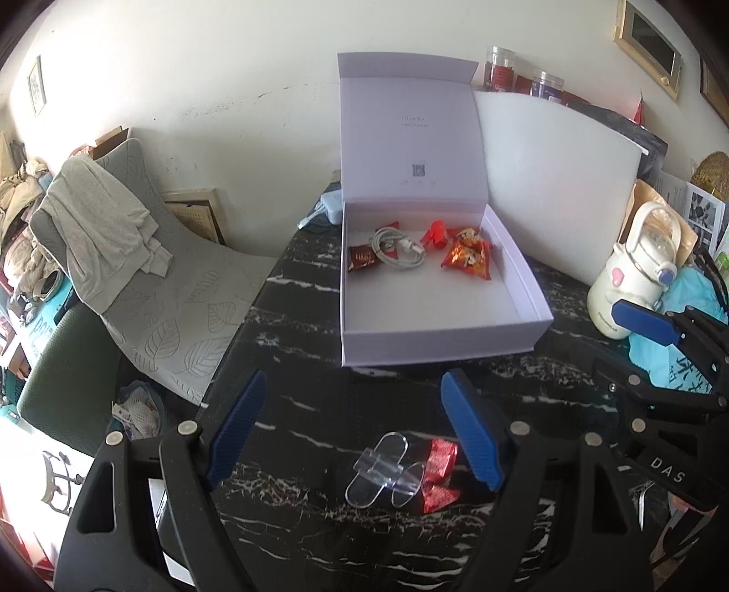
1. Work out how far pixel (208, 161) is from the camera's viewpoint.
0.697 m.
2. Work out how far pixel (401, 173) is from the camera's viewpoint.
0.372 m.
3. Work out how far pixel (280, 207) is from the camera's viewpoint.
0.776 m.
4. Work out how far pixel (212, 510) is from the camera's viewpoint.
0.043 m.
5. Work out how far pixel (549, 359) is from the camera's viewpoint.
0.269 m.
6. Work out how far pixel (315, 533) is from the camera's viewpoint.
0.170 m.
